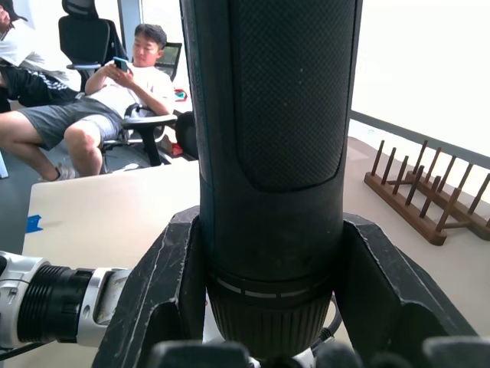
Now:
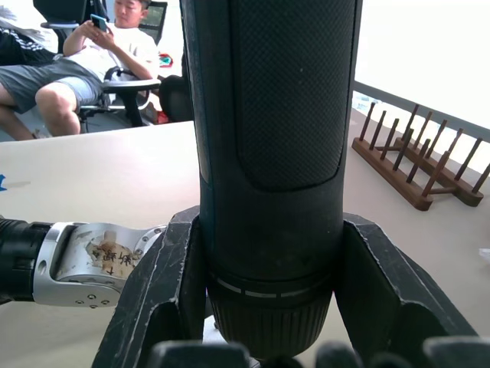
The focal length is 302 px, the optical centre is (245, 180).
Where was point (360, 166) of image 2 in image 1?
[373, 201]
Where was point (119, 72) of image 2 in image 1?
[138, 108]
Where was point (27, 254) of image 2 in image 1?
[73, 299]
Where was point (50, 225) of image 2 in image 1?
[91, 271]
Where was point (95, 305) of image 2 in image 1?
hidden
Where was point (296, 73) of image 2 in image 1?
on the gripper
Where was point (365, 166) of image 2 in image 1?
[378, 201]
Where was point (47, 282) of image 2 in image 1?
[90, 325]
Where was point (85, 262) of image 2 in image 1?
hidden
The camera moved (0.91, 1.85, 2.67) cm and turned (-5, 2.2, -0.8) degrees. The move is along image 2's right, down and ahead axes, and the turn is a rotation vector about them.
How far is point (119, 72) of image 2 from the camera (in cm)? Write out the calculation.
Match in image 1: (138, 108)
Lens distortion: small
Without the rotation = (138, 108) rotated by (5, -2.2, 0.8) degrees = (123, 77)
Parallax in y = 77 - 72 = 5 px, too small to triangulate
Depth by eye ≈ 156.6 cm
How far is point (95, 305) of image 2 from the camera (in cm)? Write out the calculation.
Match in image 1: hidden, so can't triangulate
Depth by eye ≈ 21.7 cm
